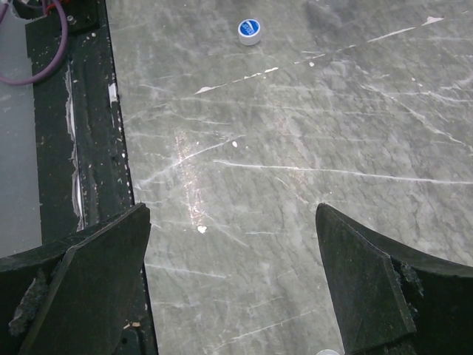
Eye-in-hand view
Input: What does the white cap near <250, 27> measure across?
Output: approx. 1.2 inches
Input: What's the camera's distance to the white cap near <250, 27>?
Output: approx. 14.8 inches
